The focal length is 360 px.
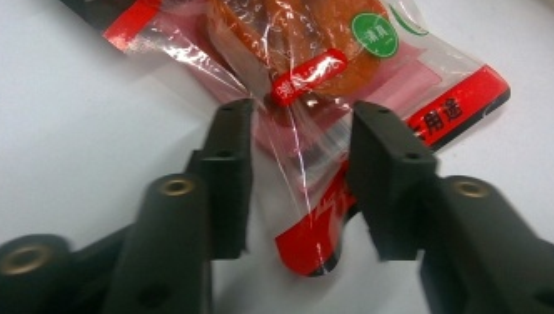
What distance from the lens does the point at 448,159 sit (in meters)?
0.122

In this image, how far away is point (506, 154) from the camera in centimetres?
12.8

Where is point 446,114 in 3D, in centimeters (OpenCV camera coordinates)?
(5.6, -1.4, 11.8)

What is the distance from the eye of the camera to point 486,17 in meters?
0.160

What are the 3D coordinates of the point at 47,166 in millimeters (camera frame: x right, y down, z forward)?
(-63, 2, 99)

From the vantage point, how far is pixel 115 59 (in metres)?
0.118

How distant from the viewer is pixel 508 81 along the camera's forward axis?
14.5cm

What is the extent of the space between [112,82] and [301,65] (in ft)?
0.198

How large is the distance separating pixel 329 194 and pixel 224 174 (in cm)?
3.0

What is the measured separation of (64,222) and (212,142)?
51 mm

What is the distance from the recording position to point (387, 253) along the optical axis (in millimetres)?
74

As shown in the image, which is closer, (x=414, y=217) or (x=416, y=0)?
(x=414, y=217)

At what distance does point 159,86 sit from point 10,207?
0.172 ft

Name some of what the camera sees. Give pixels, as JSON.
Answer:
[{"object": "clear red-trimmed plastic snack packet", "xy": [317, 72]}]

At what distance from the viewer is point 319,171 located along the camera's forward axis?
0.298 ft

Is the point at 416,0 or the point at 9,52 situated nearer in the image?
the point at 9,52

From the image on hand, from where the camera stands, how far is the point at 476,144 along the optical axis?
0.127m

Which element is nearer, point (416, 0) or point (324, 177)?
point (324, 177)
